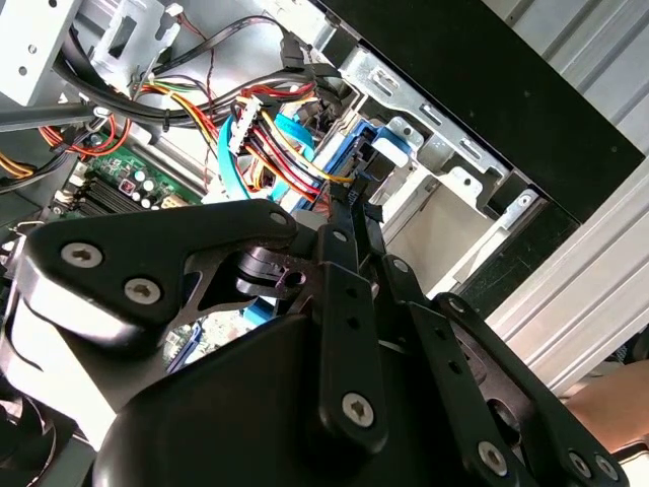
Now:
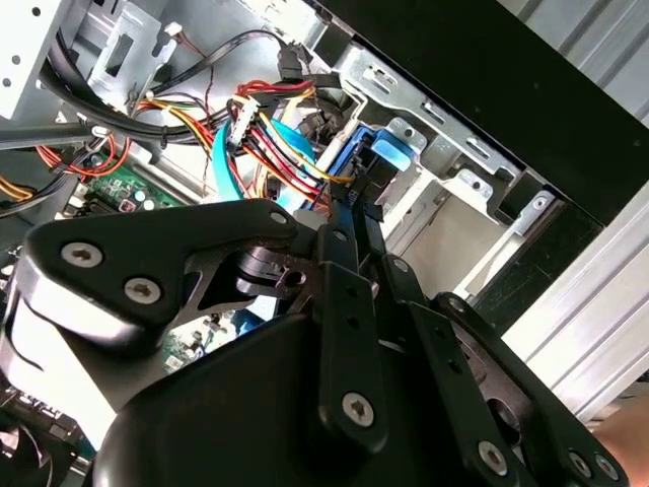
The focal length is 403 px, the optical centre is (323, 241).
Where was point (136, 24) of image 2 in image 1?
[140, 7]
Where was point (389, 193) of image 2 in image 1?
[387, 185]
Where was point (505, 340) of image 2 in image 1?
[487, 321]
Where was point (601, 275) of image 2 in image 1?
[579, 262]
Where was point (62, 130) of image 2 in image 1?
[64, 110]
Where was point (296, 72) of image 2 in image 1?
[298, 61]
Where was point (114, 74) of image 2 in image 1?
[116, 56]
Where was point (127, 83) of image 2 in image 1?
[130, 66]
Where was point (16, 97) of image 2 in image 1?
[32, 86]
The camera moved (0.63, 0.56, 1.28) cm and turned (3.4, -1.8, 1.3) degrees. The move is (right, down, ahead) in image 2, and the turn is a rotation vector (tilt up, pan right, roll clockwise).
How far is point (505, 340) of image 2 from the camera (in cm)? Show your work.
Match in image 1: (487, 321)
Lens distortion: small
Corrected for the turn = (487, 321) rotated by (-3.4, 1.8, -1.3) degrees = (506, 343)
Disparity in y = 343 - 340 = 3 px, too small to triangulate
Estimated depth ≈ 37.0 cm
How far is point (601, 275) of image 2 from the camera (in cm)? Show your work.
Match in image 1: (579, 262)
Lens distortion: small
Corrected for the turn = (579, 262) rotated by (-3.4, 1.8, -1.3) degrees = (599, 281)
Disparity in y = 281 - 275 = 6 px, too small to triangulate
Estimated depth ≈ 34.9 cm
